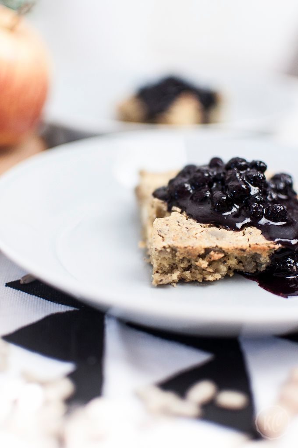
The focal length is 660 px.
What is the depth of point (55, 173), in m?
0.348
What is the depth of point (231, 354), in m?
0.255
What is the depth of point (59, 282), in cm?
24.7
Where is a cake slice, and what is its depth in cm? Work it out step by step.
Location: (172, 104)
Edge pixels: (118, 105), (220, 102)
Size in the image = √((220 − 118)² + (105 − 102)²) = 102 px
True size ≈ 7.5 cm
Depth = focal length × true size / size in the image = 660 × 7.5 / 102 = 48.5 cm
